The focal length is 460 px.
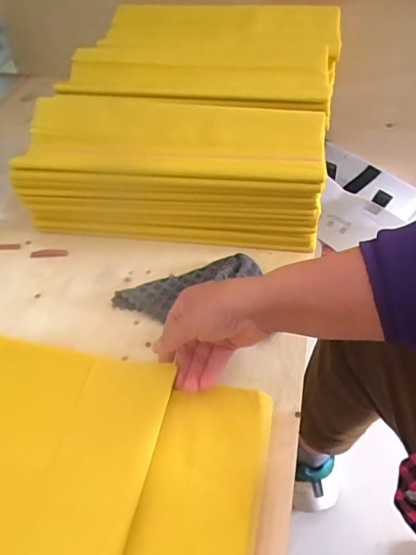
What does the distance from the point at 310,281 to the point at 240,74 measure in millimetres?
377

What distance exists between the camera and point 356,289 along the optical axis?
13.61 inches

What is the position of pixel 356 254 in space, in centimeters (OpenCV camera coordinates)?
(11.6, -1.8, 35.6)

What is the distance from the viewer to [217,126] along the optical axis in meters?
0.551

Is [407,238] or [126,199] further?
[126,199]

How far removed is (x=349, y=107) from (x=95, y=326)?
0.647m

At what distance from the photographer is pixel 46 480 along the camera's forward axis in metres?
0.385

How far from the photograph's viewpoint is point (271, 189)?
507 millimetres

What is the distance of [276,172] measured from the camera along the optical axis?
1.665ft

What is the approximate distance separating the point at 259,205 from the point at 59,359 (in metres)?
0.273

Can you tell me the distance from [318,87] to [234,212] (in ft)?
0.687

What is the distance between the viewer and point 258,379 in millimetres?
452

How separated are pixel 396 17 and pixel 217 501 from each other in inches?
30.58

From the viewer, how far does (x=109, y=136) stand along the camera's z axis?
0.573 meters

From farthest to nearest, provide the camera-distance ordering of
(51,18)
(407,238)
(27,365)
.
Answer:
(51,18)
(27,365)
(407,238)

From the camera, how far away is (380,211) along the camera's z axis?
0.868m

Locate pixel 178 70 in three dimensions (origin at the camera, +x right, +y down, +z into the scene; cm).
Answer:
(-4.1, -28.3, 62.9)

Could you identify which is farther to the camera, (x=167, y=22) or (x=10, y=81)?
(x=10, y=81)

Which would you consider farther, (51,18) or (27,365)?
(51,18)

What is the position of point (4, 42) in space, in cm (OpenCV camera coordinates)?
(-42.9, -49.6, 97.2)

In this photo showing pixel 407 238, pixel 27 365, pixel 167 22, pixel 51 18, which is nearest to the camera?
pixel 407 238

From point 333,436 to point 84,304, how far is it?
37.5cm

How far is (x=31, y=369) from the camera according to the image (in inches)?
17.57
